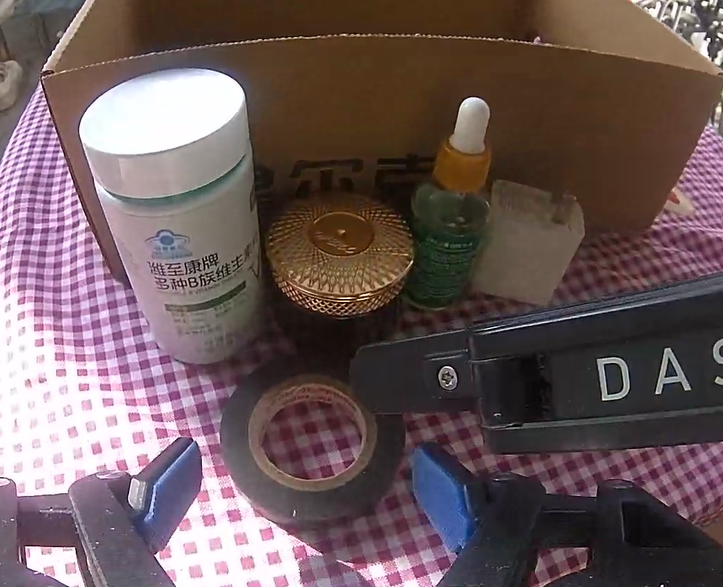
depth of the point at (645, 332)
0.072 meters.
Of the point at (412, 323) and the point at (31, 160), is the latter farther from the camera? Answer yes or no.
Yes.
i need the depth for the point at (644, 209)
0.265 meters.
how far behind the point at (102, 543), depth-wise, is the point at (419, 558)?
0.090 meters.
